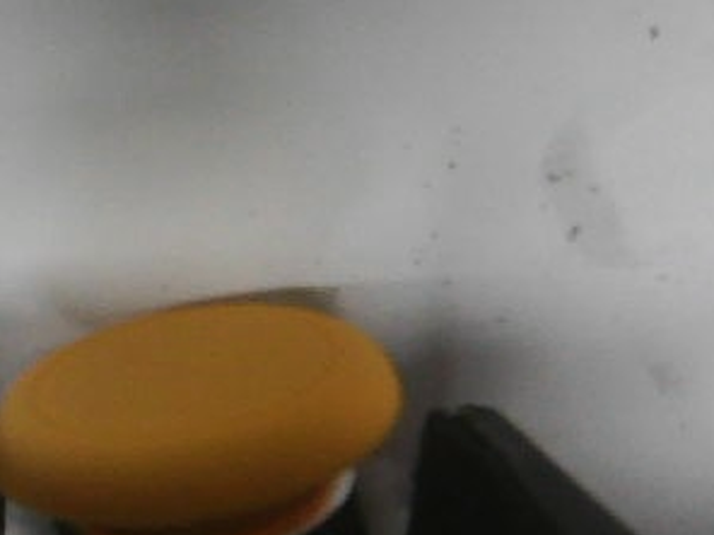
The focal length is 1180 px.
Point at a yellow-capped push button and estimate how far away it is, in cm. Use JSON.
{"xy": [189, 432], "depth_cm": 9.9}
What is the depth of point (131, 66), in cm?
12.2
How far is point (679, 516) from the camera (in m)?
0.134
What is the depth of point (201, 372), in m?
0.108
